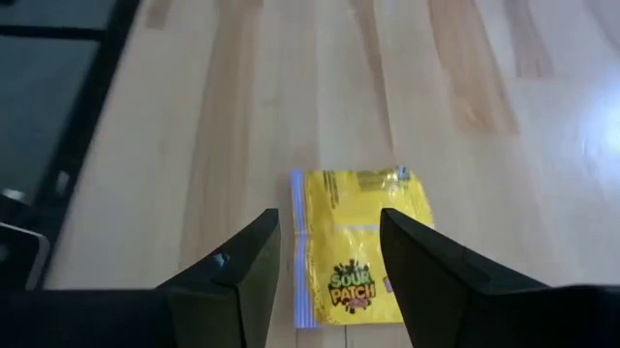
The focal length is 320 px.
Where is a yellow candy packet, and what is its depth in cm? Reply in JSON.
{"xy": [341, 197], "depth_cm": 16.3}
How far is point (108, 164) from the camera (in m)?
0.186
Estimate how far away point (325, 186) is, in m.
0.170
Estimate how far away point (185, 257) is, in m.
0.164
